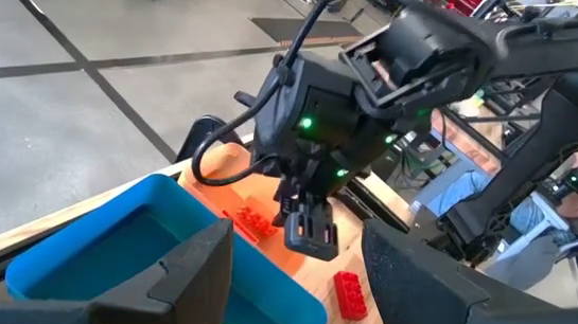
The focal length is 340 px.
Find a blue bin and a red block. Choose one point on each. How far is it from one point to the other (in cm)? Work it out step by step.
Blue bin: at (114, 243), depth: about 38.3 cm
Red block: at (347, 281), depth: about 50.1 cm
Gap across the image: about 29.7 cm
Depth gap = 50.1 - 38.3 = 11.8 cm
Straight-line distance = sqrt(gap across the image^2 + depth gap^2) = sqrt(29.7^2 + 11.8^2) = 32.0 cm
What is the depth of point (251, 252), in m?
0.407
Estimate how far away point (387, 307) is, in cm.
8.8
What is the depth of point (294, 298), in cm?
40.2
